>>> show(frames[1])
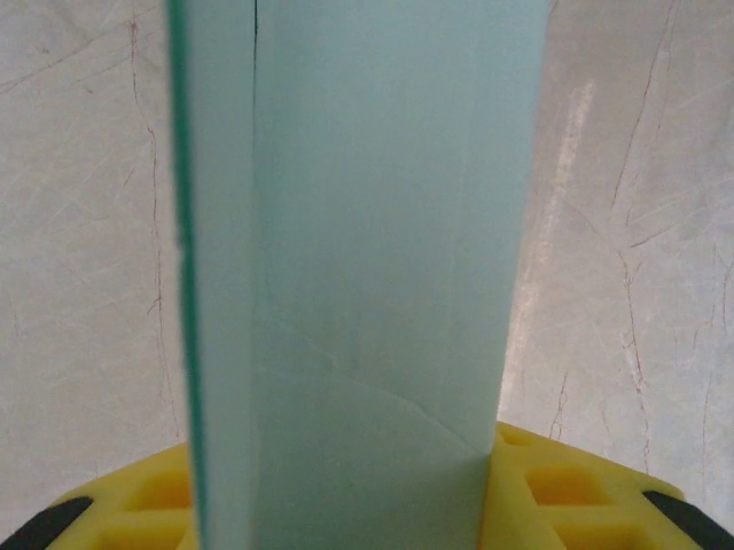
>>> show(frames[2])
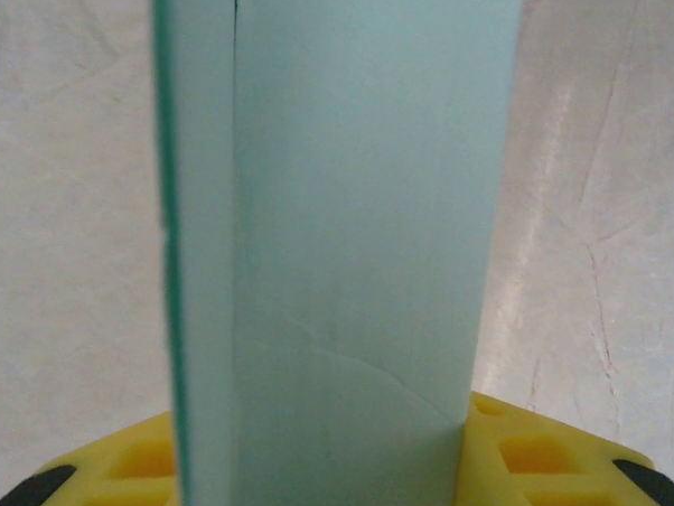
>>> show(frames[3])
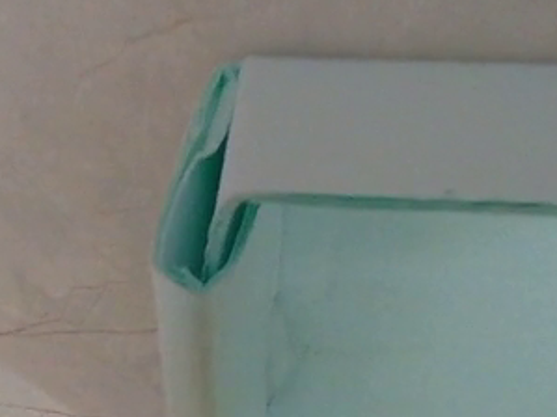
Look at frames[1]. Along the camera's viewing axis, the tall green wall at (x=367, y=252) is 2.3 in out.
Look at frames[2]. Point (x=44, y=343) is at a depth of 7.3 in.
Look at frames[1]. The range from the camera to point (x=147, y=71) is 6.2 in.
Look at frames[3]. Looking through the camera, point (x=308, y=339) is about 4.7 in away.
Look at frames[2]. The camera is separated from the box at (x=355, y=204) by 2.3 in.
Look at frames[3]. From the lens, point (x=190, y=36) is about 3.7 in away.
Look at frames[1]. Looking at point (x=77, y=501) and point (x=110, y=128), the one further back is point (x=110, y=128).
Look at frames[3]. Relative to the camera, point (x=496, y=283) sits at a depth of 4.4 in.
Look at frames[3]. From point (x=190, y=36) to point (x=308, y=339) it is 2.0 in.
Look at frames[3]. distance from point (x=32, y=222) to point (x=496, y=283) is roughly 2.8 in
